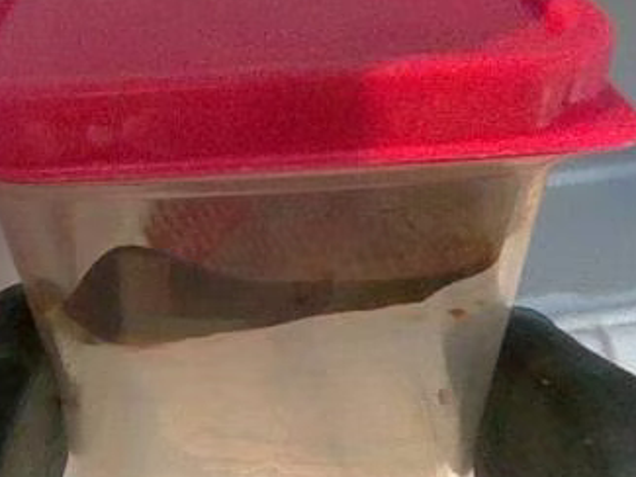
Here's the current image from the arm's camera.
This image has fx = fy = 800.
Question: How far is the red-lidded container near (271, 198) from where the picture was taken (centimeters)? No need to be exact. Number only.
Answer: 7

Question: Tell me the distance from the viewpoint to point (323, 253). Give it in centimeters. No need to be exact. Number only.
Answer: 8

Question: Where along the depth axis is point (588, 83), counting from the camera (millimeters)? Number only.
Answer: 67

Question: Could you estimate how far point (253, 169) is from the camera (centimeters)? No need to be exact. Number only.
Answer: 6

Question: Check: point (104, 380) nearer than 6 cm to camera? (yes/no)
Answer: No.

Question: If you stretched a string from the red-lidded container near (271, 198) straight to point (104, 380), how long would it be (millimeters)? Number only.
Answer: 31

